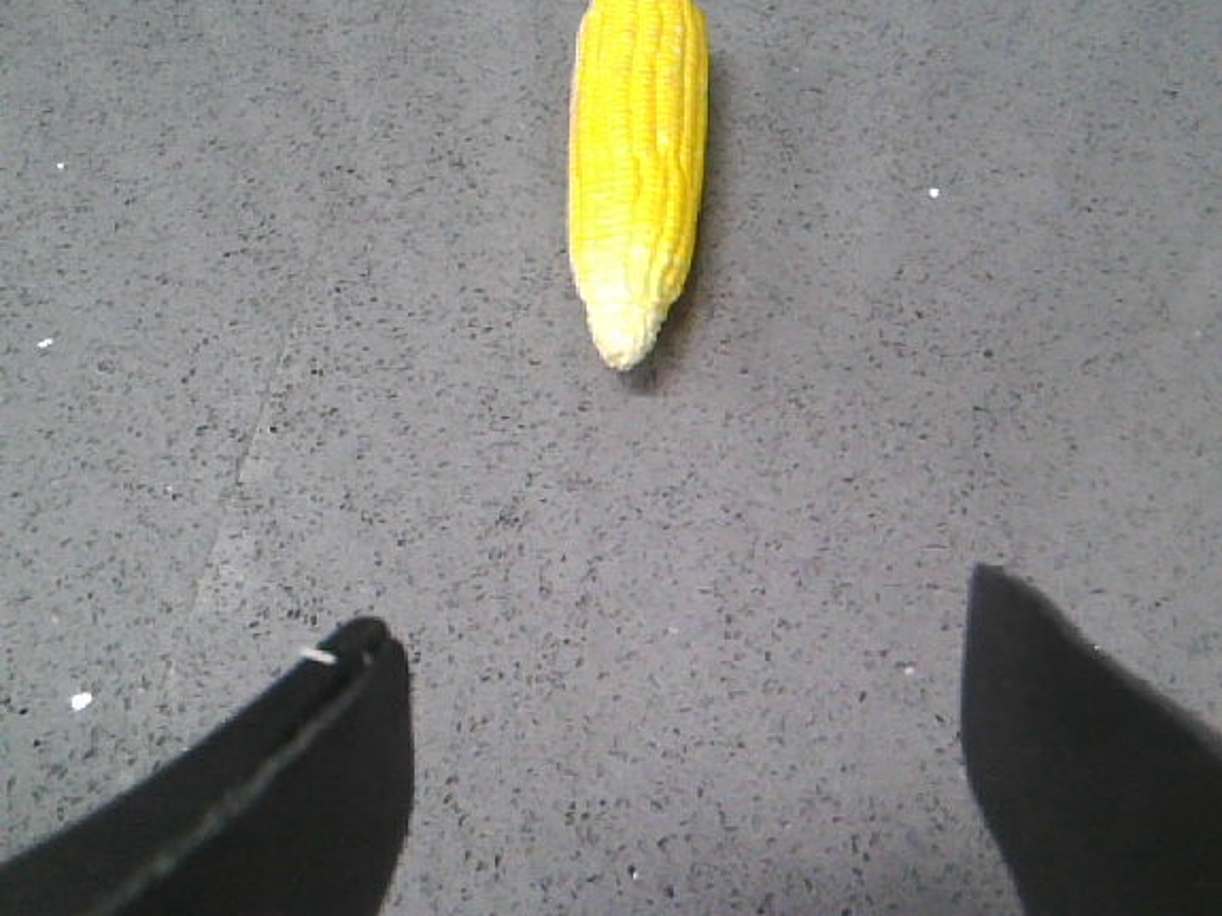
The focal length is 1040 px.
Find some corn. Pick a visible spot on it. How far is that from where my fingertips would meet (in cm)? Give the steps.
Where the fingertips would meet: at (700, 685), depth ≈ 11.7 cm
Corn: at (640, 83), depth ≈ 36.9 cm
Forward = object depth − fingertip depth = 36.9 − 11.7 = 25.2 cm
Right of the fingertips ≈ -1.5 cm
Down from the fingertips ≈ -14.2 cm
Total distance = √(forward² + right² + down²) = √(25.2² + (-1.5)² + (-14.2)²) = 29.0 cm
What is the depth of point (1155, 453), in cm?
32.9
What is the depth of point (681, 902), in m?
0.25
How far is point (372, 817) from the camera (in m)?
0.10
